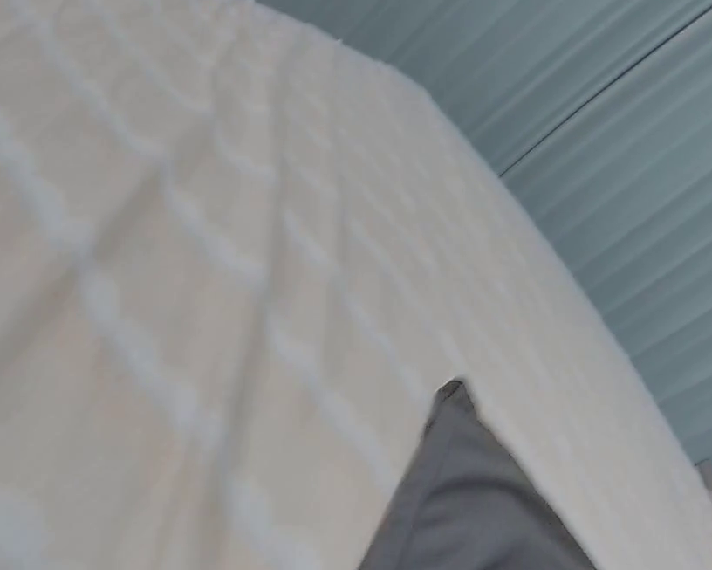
Tell me how far into the scene the point at column 93, row 130 sits, measured from the camera. Roughly 23.4 centimetres.
Am I right that the point at column 492, row 111 is closer to the camera than the point at column 147, row 392, or not? (yes/no) No.
Please report the distance between the lens and the point at column 629, row 374. Roughly 105.6 centimetres.
